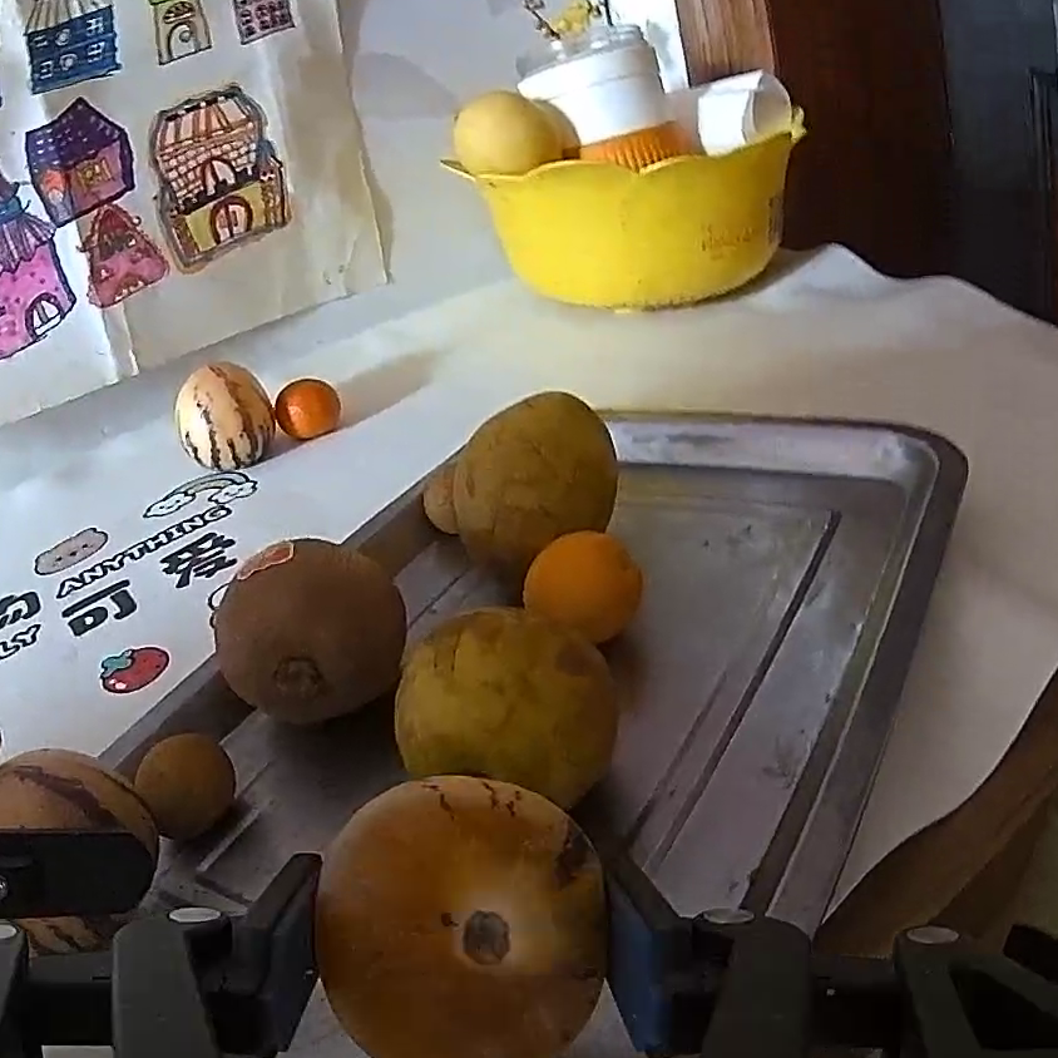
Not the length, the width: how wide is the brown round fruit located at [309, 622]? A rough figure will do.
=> About 6 centimeters
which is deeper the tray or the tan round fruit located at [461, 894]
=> The tray
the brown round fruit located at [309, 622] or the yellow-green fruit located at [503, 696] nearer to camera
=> The yellow-green fruit
